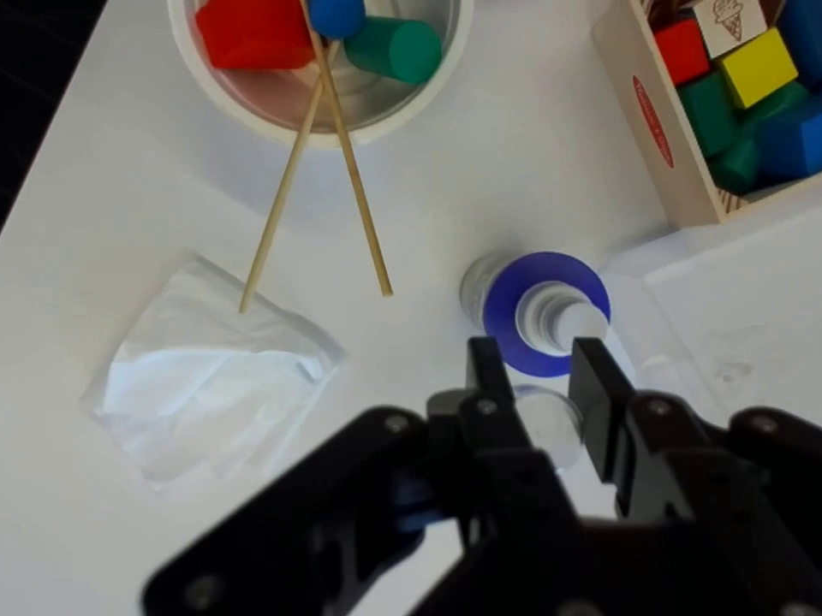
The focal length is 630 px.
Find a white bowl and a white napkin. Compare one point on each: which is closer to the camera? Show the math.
White bowl: at (261, 97), depth ≈ 34.0 cm
White napkin: at (207, 387), depth ≈ 38.0 cm
Depths: 34.0 < 38.0
Answer: white bowl
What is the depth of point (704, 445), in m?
0.113
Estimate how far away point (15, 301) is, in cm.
38.6
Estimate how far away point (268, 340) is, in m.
0.366
